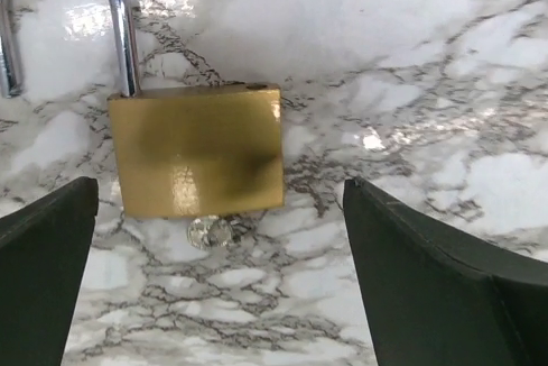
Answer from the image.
- How far should I advance the hand so its fingertips are level with the big padlock, in inches? Roughly is fine. Return JSON.
- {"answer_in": 1}
